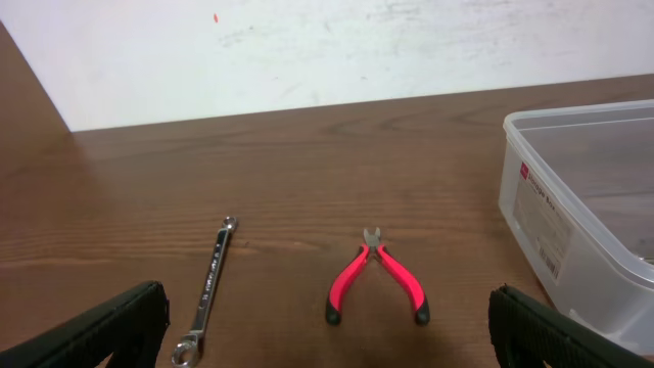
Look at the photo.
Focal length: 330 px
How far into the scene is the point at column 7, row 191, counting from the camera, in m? 0.496 m
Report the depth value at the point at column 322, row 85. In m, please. 0.579 m
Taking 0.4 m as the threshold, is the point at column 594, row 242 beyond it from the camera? No
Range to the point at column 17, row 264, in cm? 36.3 cm
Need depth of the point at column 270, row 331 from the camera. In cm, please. 26.3 cm
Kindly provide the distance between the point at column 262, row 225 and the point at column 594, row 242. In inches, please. 11.3 in
